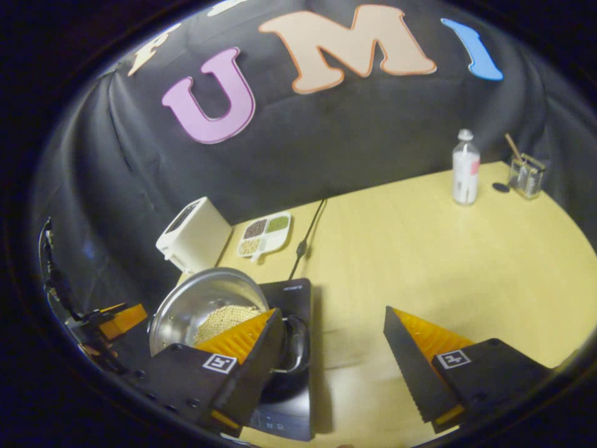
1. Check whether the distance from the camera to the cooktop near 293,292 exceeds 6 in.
Yep
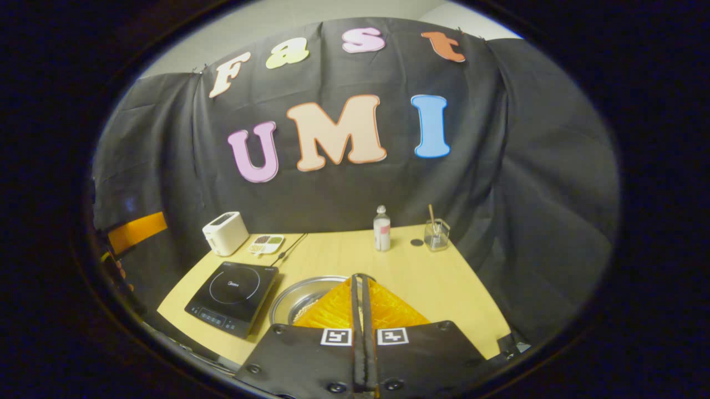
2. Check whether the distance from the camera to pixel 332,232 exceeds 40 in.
Nope
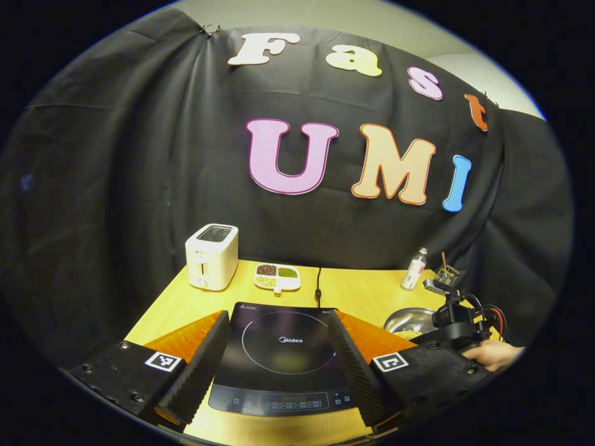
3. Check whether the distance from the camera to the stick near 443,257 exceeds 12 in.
Yep
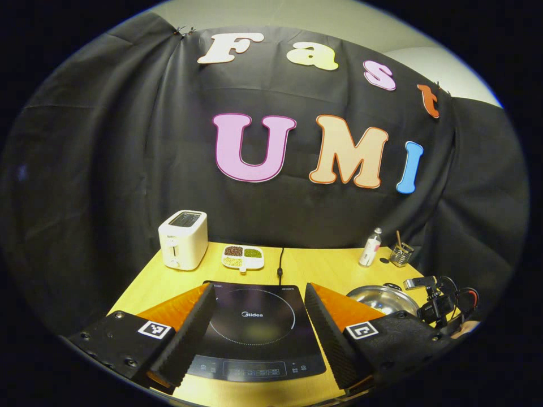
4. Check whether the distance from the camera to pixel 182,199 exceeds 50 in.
Nope
